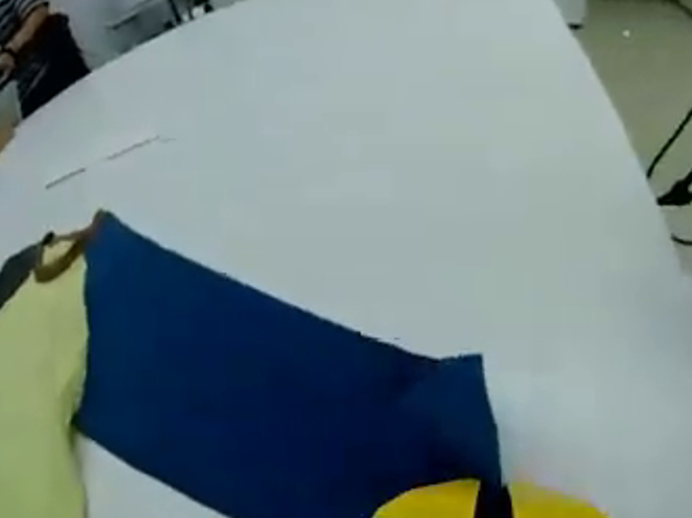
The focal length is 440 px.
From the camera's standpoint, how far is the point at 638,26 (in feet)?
6.19

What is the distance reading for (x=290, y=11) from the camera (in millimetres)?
697

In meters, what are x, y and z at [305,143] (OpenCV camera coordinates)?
(-0.037, -0.094, 0.363)

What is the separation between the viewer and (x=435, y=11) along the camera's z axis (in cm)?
50.0

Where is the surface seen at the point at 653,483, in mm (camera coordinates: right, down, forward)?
(114, 91, 128)

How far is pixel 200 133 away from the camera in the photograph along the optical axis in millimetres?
456

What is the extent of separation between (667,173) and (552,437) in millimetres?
1468

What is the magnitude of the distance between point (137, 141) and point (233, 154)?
221 millimetres

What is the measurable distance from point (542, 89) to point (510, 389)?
0.840 ft

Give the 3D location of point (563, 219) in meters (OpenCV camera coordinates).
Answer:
(0.120, -0.023, 0.227)

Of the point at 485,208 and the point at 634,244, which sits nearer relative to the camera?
the point at 634,244

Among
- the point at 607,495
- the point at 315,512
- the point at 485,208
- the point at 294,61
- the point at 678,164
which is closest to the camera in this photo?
the point at 607,495

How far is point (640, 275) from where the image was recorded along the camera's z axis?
0.616ft

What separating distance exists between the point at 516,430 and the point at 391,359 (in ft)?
0.22

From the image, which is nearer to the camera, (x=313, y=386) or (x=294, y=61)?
(x=313, y=386)

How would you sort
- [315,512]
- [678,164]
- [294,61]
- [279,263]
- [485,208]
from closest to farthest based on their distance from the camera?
[315,512]
[485,208]
[279,263]
[294,61]
[678,164]

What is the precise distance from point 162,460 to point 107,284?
0.563 ft

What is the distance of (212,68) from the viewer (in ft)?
2.00

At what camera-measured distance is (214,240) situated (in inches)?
12.59

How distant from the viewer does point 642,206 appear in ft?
0.70

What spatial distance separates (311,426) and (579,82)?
32.6cm

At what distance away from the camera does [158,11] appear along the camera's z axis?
241.4 cm

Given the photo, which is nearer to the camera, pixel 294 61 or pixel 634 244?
pixel 634 244
